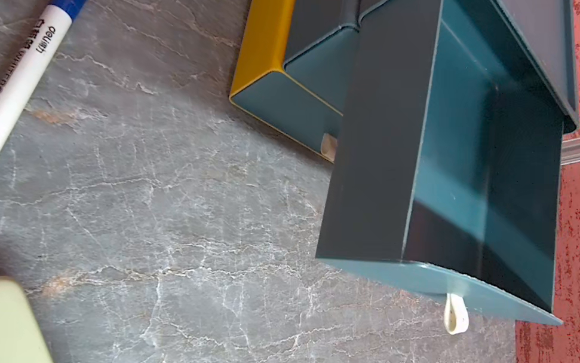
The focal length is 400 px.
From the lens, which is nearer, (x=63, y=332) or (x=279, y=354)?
(x=63, y=332)

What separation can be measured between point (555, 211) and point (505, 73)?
0.407 ft

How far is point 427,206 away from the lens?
0.910ft

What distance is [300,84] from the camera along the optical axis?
318 millimetres

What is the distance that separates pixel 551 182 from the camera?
11.55 inches

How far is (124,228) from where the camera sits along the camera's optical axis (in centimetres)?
29.6

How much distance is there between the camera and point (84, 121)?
0.962 ft

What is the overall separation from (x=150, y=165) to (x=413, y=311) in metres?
0.35

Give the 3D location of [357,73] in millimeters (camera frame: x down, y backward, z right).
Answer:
(-57, -234, 40)

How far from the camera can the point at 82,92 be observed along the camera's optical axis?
0.30m

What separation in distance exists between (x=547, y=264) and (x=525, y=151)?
0.09 metres

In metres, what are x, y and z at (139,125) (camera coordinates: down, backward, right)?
(-0.037, -0.316, -0.108)

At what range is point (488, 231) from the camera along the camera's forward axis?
1.052 ft

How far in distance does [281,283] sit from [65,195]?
0.18 meters

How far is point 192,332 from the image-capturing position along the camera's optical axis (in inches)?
12.23

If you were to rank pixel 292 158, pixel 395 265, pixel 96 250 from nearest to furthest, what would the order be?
pixel 395 265 < pixel 96 250 < pixel 292 158

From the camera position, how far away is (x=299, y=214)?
0.40 metres

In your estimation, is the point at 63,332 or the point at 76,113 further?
the point at 76,113

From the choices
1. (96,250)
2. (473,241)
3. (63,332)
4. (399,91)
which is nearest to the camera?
(399,91)

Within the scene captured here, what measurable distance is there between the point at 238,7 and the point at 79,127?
18.2 cm

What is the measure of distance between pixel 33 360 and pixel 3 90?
0.14 meters

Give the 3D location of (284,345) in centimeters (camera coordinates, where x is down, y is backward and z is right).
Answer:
(14.0, -36.0, -0.4)

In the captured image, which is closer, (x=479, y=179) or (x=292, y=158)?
(x=479, y=179)
